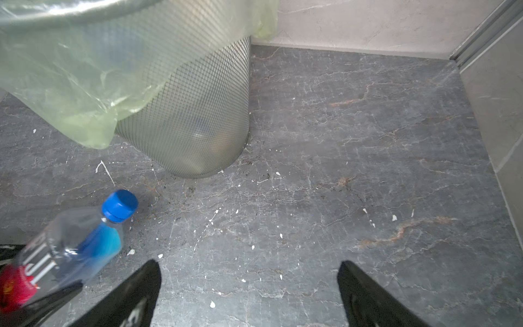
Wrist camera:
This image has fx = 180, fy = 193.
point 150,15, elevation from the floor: 10.7in.
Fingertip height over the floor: 8.8in.
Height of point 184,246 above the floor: 0.0in.
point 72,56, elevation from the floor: 10.3in.
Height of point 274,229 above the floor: 0.0in.
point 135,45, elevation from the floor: 10.2in.
